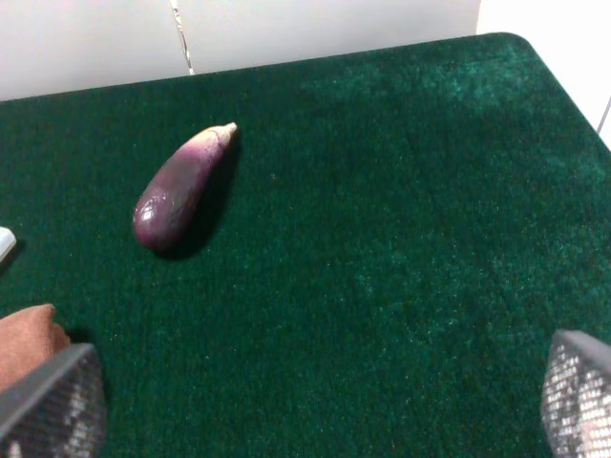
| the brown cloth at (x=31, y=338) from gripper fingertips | 0.34 meters. |
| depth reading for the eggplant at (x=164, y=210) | 0.47 meters. |
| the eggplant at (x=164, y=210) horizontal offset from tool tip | Left: 0.12 meters. |
